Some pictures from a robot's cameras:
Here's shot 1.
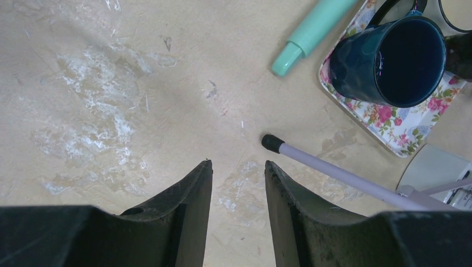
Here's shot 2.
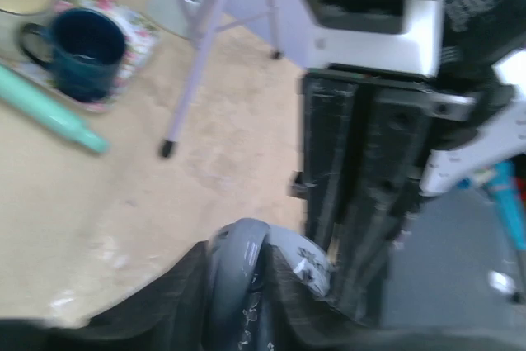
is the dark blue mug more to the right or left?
left
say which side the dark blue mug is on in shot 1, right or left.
right
